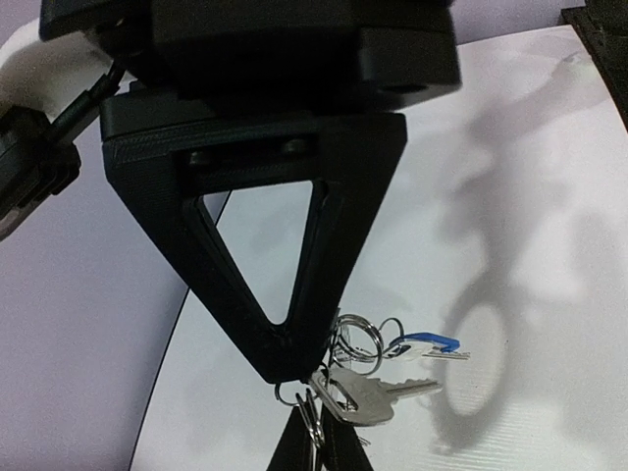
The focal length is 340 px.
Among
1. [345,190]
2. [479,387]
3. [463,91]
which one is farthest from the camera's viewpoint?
[463,91]

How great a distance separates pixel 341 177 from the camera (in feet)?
0.232

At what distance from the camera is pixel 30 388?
0.381m

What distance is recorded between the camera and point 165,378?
0.517m

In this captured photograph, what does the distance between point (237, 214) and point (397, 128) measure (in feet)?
1.915

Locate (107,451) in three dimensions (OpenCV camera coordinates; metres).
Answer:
(-0.369, 0.398, 0.457)

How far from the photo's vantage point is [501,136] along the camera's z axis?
1.202 ft

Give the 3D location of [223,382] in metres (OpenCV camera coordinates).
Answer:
(-0.118, 0.205, 0.436)

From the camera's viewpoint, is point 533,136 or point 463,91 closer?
point 533,136

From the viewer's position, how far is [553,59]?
36.5 cm

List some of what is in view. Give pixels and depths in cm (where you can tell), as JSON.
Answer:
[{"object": "plain grey key", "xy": [372, 395], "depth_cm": 9.7}, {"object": "blue-headed key", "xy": [424, 341]}]

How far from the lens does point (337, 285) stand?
0.085m

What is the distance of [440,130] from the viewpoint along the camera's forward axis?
1.432 ft

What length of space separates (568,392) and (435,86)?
29.7 centimetres

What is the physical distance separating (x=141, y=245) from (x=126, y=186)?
1.868ft

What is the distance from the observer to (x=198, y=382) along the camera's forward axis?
46.4 cm

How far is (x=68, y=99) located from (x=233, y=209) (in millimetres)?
582

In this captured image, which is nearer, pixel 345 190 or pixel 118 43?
pixel 118 43
